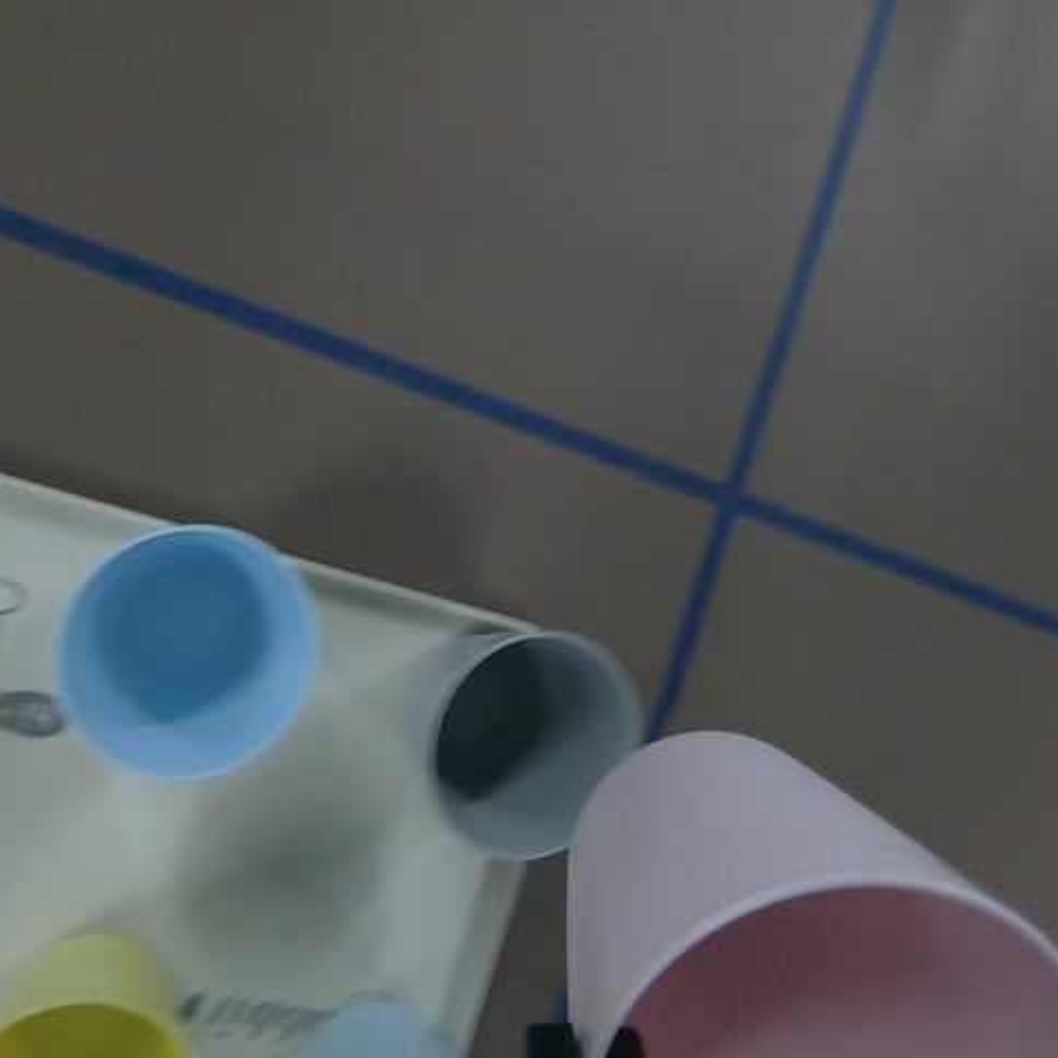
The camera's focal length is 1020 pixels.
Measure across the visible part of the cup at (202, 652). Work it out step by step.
Physical size ≈ 7.7 cm
Opposite edges: (58, 652), (318, 652)
Apparent size = 318 - 58 = 260 px
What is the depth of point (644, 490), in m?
0.453
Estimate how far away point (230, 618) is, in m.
0.387
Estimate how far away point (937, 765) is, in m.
0.510
